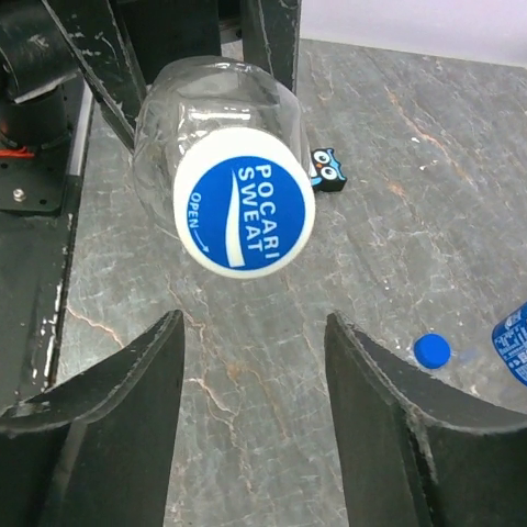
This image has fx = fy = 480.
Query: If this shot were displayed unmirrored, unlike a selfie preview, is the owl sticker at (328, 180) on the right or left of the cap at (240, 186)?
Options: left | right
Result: right
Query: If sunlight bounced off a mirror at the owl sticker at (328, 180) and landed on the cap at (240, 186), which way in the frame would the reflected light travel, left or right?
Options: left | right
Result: left
